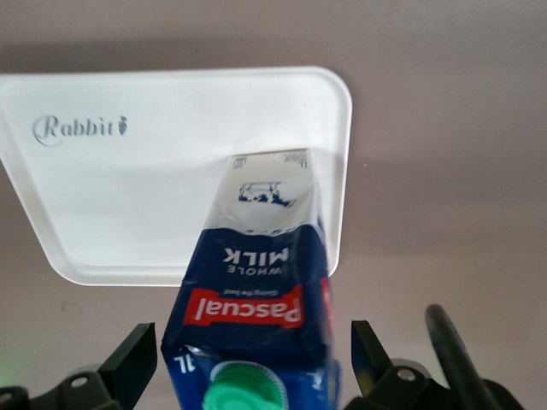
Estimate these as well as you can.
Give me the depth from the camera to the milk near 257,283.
That's 0.157 m.
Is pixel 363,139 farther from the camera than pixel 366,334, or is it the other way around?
My answer is pixel 363,139.
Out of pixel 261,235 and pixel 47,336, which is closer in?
Pixel 261,235.
